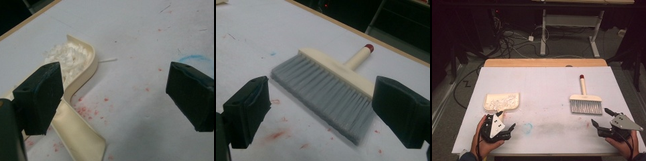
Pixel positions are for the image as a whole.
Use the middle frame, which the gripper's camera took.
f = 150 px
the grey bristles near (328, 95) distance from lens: 0.20 metres
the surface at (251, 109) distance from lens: 0.07 metres
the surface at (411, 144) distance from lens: 0.08 metres
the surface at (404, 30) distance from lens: 1.41 metres
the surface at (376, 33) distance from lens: 1.57 metres
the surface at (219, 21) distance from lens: 0.28 metres
